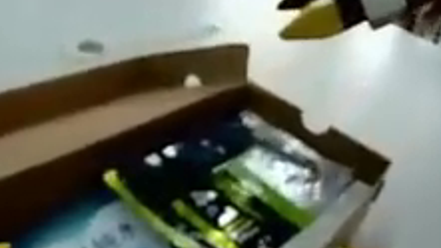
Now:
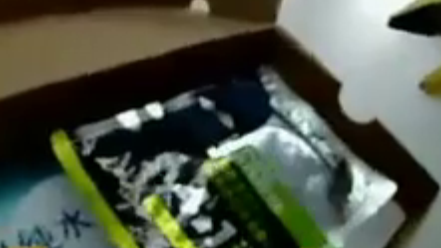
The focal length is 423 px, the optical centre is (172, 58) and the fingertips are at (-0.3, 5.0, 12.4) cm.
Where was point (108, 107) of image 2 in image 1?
[138, 153]
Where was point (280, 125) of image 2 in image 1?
[260, 146]
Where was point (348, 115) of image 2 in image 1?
[310, 129]
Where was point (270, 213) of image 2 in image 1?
[259, 199]
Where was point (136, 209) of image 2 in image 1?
[167, 210]
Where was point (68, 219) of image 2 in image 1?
[123, 226]
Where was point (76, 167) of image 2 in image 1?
[124, 190]
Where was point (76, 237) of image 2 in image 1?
[131, 236]
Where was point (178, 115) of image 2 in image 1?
[186, 152]
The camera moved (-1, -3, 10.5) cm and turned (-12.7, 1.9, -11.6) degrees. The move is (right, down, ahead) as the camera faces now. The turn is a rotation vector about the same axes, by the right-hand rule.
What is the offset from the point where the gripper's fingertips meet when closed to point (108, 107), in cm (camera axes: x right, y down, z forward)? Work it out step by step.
Match in image 1: (138, 153)
Lens distortion: small
Corrected for the turn = (138, 153) rotated by (12.7, -1.9, 11.6) degrees = (116, 49)
Shift in y = 49 - 107 = -58 px
Pixels from centre = 49 - 58 = -9 px
Depth = (focal length × move down - pixels from centre × move ahead) / shift = (423 × (-3) - (-9) × 10.5) / (-58) = (-1269 - (-94.5)) / (-58) = -1174.5 / (-58) = 20.2 cm
Right of the camera = (x - centre x) × depth / focal length = (108 - 172) × 20.2 / 423 = -3.1 cm
Down from the camera = (y - centre y) × depth / focal length = (107 - 58) × 20.2 / 423 = 2.3 cm
Offset = (right, down, depth) - fingertips = (-3.1, 2.3, 20.2) - (-0.3, 5.0, 12.4) = (-2.8, -2.7, 7.8) cm
Is that point where the fingertips would close? no
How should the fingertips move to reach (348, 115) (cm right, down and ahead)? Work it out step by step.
Match in image 1: (310, 129)
Lens distortion: significant, but it mostly cancels in the depth
Corrected for the turn = (310, 129) rotated by (12.7, -1.9, 11.6) degrees = (285, 59)
Shift in x = 285 - 348 = -63 px
Pixels from centre = 285 - 172 = 113 px
Depth = (focal length × move right - pixels from centre × move ahead) / shift = (423 × (-1) - 113 × 10.5) / (-63) = (-423 - 1186.5) / (-63) = -1609.5 / (-63) = 25.5 cm
Right of the camera ≈ 11.4 cm
Down from the camera ≈ 3.7 cm
Offset = (right, down, depth) - fingertips = (11.4, 3.7, 25.5) - (-0.3, 5.0, 12.4) = (11.7, -1.3, 13.1) cm
Is that point where the fingertips would close? no
